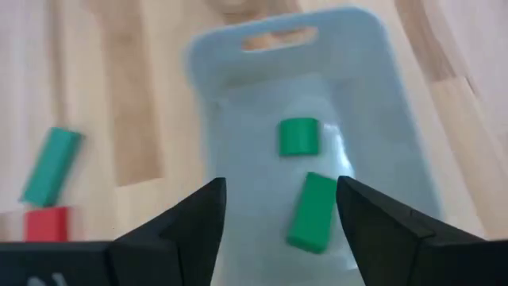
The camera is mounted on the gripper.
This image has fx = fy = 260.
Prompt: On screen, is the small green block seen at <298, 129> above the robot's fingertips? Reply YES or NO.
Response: YES

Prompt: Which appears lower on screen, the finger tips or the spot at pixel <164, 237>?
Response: the spot at pixel <164, 237>

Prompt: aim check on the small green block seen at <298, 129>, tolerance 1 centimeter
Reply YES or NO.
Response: NO

